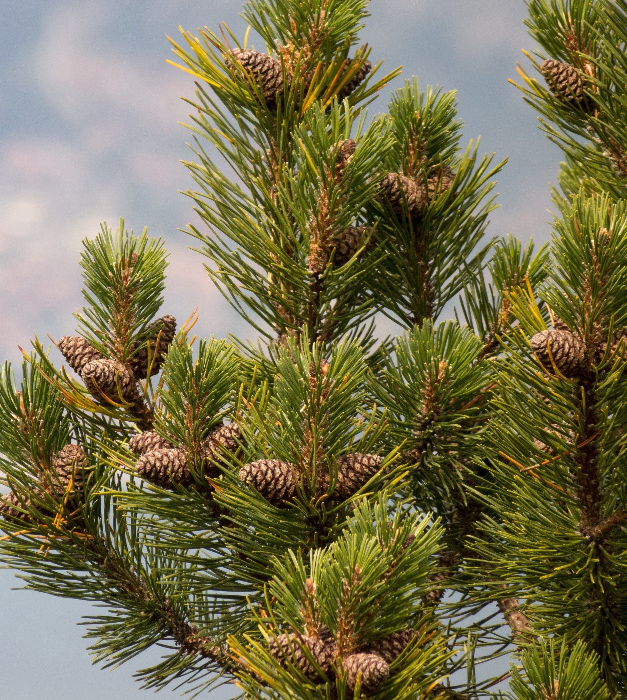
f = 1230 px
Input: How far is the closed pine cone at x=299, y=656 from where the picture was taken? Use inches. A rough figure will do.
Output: 26
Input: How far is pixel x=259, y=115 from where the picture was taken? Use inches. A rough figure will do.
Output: 37
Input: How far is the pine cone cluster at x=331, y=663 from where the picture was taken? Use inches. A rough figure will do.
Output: 26
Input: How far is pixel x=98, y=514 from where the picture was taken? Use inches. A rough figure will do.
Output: 36
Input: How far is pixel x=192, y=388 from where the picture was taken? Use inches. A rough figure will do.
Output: 30
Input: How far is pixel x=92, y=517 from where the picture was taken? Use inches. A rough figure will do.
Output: 36
